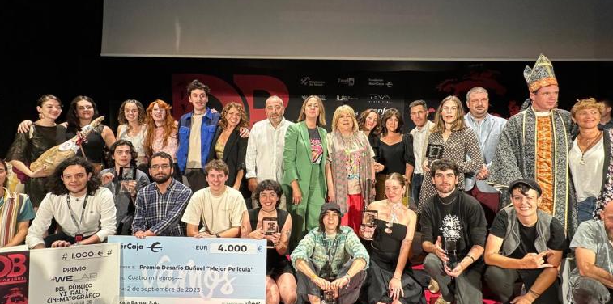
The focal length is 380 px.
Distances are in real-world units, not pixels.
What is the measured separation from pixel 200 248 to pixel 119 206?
1159 millimetres

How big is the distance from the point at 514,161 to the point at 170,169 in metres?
2.74

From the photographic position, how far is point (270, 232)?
9.46ft

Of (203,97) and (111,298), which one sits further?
(203,97)

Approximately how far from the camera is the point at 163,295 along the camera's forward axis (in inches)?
110

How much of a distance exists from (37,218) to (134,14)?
363 cm

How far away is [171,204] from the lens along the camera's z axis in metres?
3.10

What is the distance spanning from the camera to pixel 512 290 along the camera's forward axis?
2.55 meters

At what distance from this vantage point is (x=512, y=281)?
2.52 metres

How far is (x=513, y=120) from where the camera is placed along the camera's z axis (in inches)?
117

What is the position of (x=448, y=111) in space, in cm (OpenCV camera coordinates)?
(122, -35, 322)

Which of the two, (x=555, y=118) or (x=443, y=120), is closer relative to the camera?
(x=555, y=118)

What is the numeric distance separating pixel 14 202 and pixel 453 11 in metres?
5.44

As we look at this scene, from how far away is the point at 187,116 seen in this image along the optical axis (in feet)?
13.6

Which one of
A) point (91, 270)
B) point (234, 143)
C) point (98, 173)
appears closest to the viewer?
point (91, 270)

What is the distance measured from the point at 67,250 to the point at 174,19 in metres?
3.85

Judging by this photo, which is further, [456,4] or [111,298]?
[456,4]

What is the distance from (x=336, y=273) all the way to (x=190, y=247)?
42.1 inches

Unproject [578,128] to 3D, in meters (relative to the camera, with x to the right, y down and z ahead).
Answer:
(2.04, -0.17, 2.79)

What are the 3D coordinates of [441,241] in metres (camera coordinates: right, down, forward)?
(1.00, 0.66, 2.78)

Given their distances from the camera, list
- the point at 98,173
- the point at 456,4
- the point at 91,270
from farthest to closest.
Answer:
the point at 456,4, the point at 98,173, the point at 91,270

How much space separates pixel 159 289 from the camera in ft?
9.20

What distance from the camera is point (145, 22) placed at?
5.48 meters
